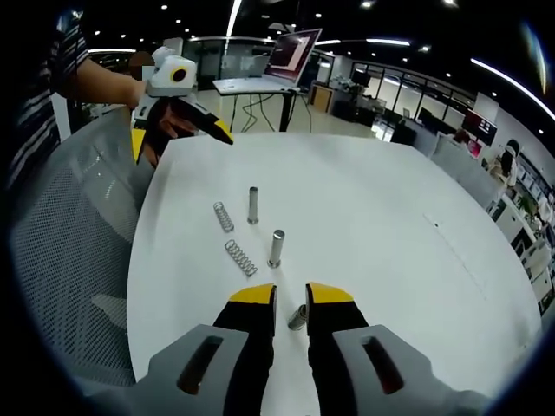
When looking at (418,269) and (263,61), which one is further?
(263,61)

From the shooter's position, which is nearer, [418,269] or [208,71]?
[418,269]

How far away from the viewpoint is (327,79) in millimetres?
4740

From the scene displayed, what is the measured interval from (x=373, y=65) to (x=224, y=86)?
20.386 ft

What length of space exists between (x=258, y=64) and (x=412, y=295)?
5655 millimetres

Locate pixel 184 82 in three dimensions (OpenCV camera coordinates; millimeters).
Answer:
(-141, -176, 188)

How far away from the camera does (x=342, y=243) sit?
0.857ft

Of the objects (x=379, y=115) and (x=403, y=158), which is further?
(x=379, y=115)

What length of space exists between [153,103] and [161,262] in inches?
8.59

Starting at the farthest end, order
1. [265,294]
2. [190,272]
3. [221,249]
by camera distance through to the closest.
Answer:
[221,249]
[190,272]
[265,294]

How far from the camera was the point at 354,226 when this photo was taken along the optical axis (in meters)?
0.292

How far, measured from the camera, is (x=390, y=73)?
3.774 metres

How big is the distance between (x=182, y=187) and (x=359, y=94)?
17.417 ft

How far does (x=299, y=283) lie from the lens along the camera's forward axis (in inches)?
8.03

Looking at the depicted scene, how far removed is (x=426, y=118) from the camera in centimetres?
318.5

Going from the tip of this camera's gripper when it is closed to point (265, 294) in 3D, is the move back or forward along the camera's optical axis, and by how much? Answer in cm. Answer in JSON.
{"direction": "back", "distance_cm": 3.4}

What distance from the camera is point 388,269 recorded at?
230 millimetres

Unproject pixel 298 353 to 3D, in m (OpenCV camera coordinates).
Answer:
(0.015, 0.146, 0.140)

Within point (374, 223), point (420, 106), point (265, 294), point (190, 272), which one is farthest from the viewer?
point (420, 106)

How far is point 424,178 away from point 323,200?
0.498m

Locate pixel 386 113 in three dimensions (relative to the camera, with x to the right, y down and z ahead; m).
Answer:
(2.932, -2.679, 4.192)

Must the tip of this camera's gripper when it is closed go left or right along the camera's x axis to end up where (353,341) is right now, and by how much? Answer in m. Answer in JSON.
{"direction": "right", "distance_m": 0.022}

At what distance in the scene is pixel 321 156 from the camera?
0.489 m

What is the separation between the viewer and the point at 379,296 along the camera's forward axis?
0.196m

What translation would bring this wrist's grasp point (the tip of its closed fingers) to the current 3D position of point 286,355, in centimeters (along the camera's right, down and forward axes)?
(-0.2, 8.5, 1.1)

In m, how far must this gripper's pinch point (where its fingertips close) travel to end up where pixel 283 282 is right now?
0.082

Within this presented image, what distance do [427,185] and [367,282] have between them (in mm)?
513
